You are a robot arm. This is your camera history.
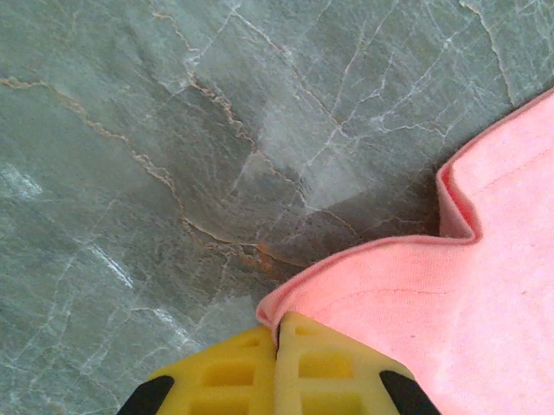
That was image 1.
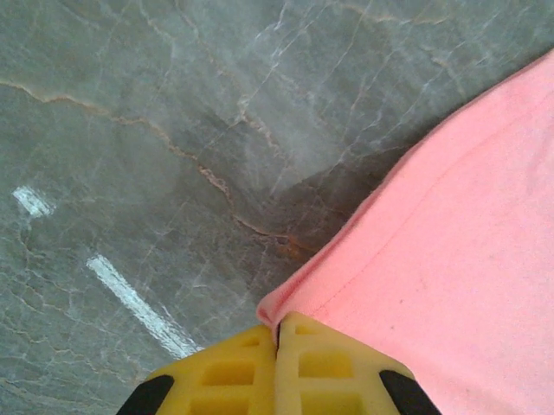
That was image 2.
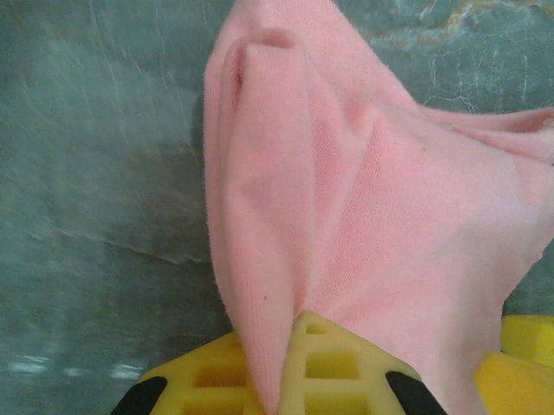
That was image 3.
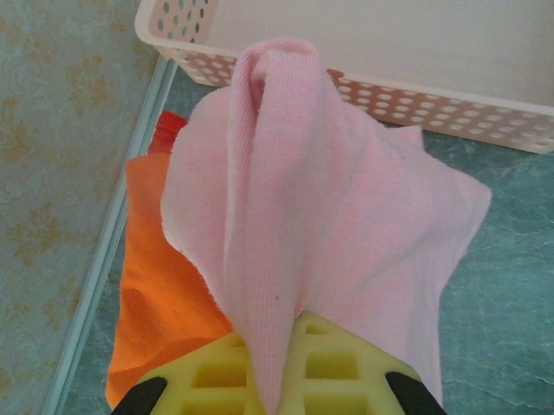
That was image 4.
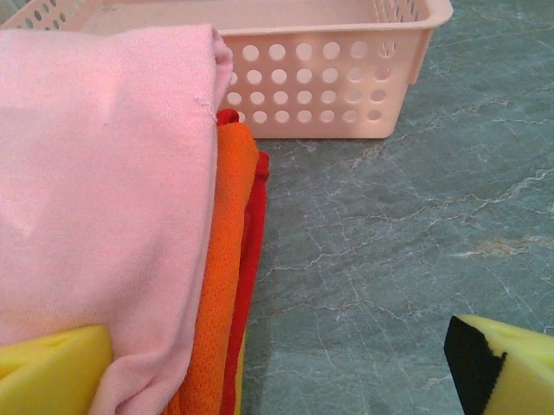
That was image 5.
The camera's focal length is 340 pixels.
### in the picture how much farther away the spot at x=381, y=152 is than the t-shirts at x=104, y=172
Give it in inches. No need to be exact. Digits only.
5

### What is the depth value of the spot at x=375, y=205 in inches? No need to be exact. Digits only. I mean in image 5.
8

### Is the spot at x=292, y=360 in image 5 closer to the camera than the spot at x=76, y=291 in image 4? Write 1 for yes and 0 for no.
1

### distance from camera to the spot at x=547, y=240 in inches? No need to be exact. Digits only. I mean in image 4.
10

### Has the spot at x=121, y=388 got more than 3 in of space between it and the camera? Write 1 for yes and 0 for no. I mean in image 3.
1

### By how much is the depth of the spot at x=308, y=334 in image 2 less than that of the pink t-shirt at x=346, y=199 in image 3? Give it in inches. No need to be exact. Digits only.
2

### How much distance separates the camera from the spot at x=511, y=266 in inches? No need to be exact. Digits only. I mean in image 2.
7

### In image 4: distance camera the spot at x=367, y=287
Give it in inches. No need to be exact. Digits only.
5

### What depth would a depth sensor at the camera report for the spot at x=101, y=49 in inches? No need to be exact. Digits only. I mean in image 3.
5

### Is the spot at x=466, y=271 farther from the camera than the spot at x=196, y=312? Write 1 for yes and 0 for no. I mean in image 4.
1

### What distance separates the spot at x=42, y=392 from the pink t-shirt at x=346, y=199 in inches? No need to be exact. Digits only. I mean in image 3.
5

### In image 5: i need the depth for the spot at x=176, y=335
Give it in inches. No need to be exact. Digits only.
3

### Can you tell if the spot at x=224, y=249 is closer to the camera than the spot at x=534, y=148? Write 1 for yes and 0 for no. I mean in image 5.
1

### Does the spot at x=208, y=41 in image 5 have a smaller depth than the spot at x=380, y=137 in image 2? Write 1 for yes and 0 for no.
1

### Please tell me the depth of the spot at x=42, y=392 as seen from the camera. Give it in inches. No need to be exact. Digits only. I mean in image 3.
5

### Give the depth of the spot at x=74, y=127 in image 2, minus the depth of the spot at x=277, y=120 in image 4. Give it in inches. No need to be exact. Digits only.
2

